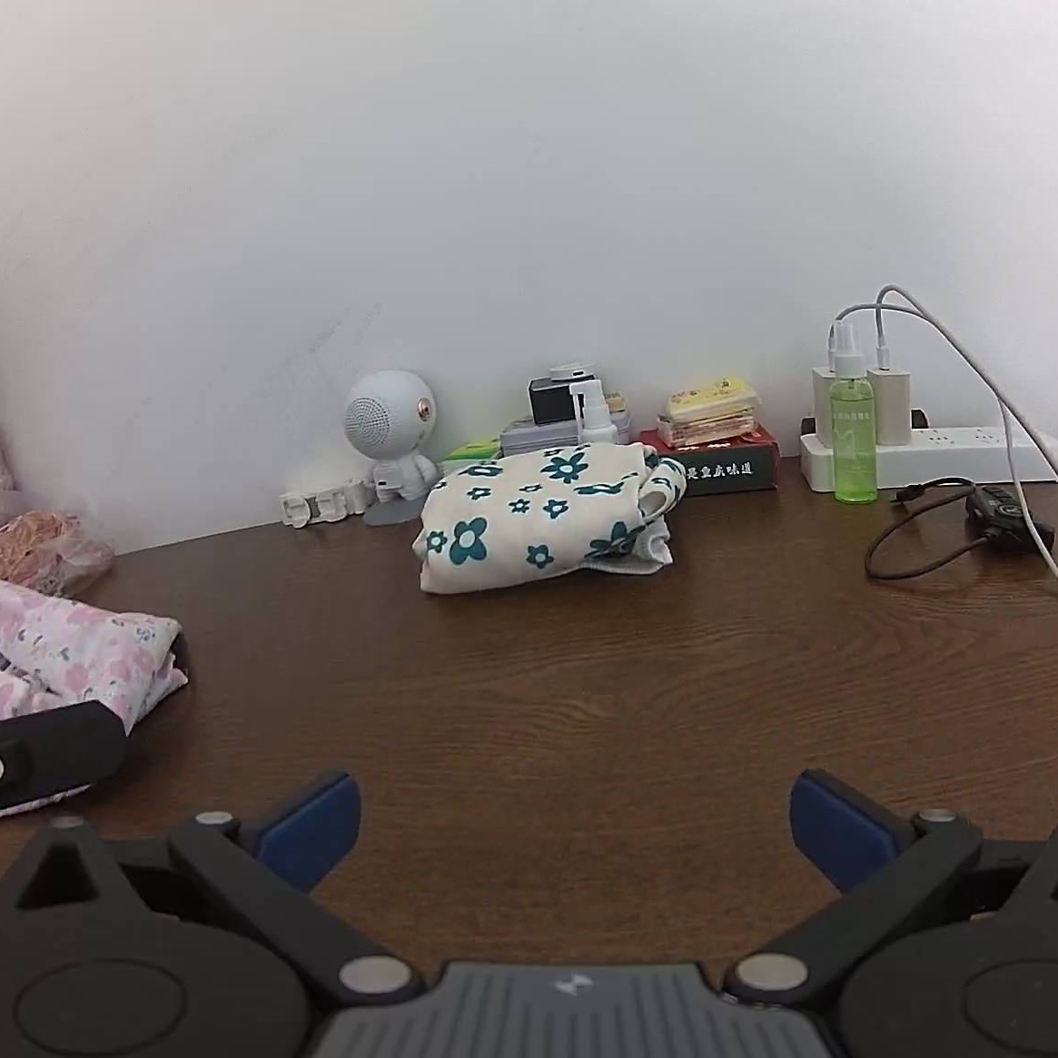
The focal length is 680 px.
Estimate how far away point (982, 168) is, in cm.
42.4
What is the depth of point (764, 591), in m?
0.351
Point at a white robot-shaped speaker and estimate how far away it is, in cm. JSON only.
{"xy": [392, 405], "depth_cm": 54.2}
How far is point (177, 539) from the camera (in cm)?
71.0
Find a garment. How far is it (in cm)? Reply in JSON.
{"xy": [554, 511], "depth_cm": 36.9}
